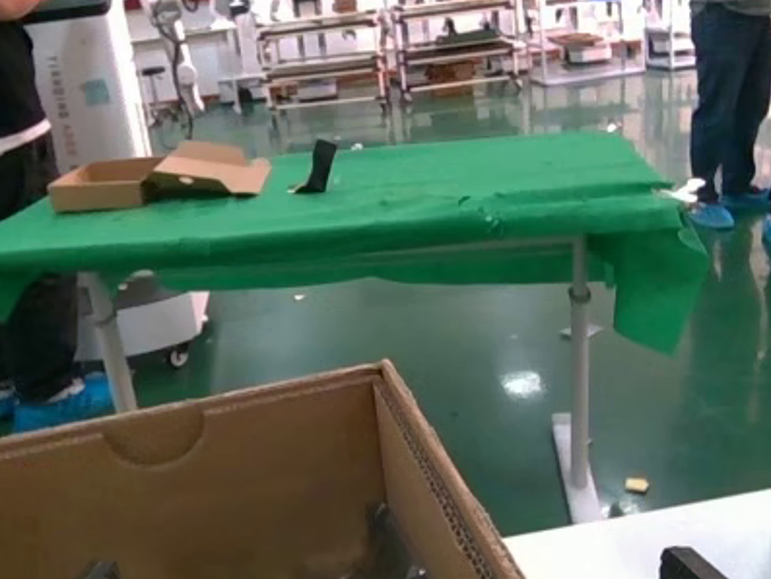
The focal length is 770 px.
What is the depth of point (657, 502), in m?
1.504
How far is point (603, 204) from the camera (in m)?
1.116
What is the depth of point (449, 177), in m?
1.351
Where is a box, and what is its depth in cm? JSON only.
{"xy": [199, 168], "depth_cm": 148.9}
